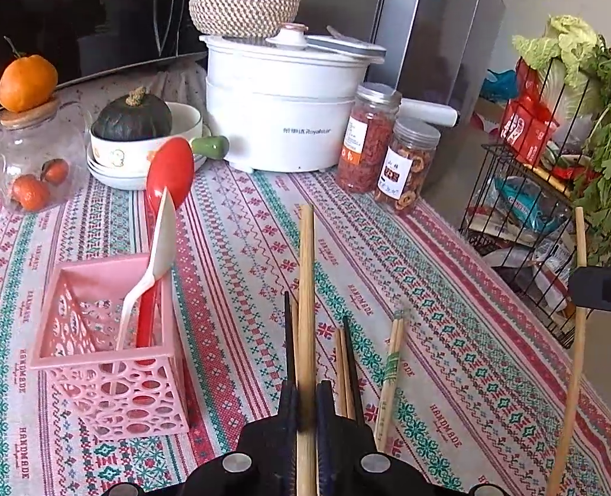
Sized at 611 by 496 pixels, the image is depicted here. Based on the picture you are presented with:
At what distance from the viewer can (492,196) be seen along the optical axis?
597 millimetres

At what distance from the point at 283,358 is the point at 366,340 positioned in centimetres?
7.4

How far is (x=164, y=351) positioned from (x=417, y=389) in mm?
204

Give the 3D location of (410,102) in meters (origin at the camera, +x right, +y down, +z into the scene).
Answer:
(0.175, -0.251, 0.568)

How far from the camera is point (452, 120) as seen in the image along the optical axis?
1.957 feet

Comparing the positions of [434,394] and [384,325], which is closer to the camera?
[434,394]

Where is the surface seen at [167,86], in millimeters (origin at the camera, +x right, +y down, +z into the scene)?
(-270, -331, 641)

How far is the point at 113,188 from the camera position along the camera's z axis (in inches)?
16.95

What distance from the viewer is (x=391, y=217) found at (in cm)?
46.4

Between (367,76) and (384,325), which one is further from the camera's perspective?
(367,76)

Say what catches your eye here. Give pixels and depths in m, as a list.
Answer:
- bench (457,343): 0.310 m
- pink holder (114,366): 0.154 m

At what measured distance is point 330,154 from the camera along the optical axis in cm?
49.5

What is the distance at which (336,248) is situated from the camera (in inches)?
15.61

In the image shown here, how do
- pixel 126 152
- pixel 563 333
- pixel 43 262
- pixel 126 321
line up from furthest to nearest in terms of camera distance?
pixel 563 333, pixel 126 152, pixel 43 262, pixel 126 321

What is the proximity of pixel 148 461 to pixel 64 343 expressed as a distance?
0.310 feet

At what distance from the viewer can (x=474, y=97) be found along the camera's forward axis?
121.6 centimetres

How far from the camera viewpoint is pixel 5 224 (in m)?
0.34

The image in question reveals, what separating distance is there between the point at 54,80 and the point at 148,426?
41.6 centimetres
